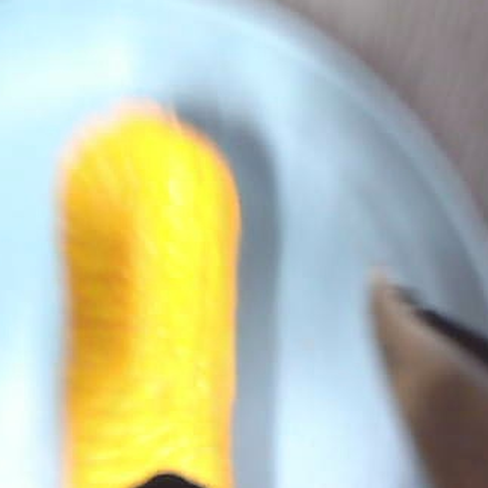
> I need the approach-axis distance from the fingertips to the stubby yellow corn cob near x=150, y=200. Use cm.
Roughly 1.6 cm
